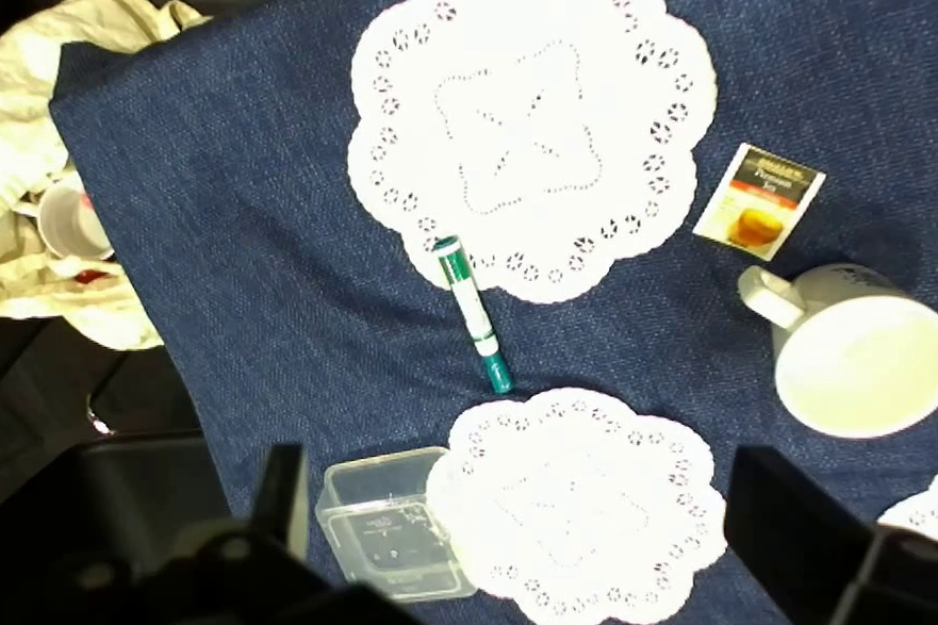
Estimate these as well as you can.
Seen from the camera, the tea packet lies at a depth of 52 cm.
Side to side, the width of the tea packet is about 6 cm.
